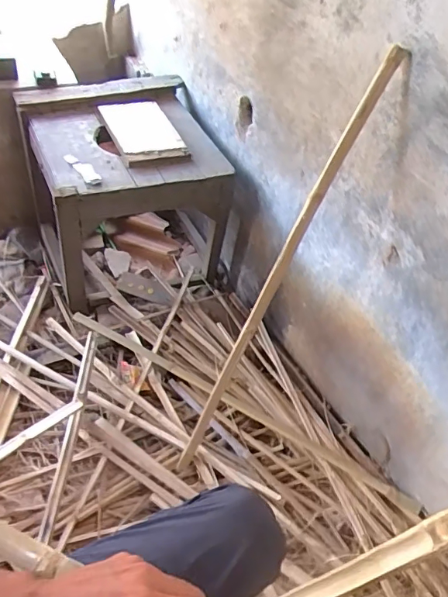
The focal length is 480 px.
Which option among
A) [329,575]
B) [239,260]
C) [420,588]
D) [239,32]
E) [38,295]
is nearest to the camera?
[329,575]

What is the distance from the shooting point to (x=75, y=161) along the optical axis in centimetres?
102.9

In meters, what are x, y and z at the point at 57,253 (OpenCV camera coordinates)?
(-0.476, -0.128, 1.375)

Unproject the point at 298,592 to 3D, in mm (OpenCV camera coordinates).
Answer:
(118, 463, 755)

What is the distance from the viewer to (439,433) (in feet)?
2.876

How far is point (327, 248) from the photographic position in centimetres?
99.9

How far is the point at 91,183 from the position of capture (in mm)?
1006

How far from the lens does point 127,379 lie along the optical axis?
3.629 ft

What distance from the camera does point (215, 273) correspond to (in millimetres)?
1409

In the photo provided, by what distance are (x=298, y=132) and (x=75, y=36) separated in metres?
0.733

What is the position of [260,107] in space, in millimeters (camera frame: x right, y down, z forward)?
(81, -418, 1051)

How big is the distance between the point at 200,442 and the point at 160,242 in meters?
0.683

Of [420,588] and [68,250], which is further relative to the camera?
[68,250]

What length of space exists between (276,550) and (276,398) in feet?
1.789

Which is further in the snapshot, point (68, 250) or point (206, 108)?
point (206, 108)

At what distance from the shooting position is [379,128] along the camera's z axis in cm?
78.0

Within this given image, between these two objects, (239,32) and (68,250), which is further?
(68,250)

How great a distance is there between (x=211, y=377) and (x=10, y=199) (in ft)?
2.348

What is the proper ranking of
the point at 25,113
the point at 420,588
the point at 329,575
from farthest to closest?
the point at 25,113
the point at 420,588
the point at 329,575

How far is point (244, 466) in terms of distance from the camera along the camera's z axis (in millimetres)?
1017

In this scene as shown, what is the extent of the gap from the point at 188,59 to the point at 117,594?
117.2 cm

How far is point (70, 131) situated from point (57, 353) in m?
0.514

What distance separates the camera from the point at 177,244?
4.817 ft
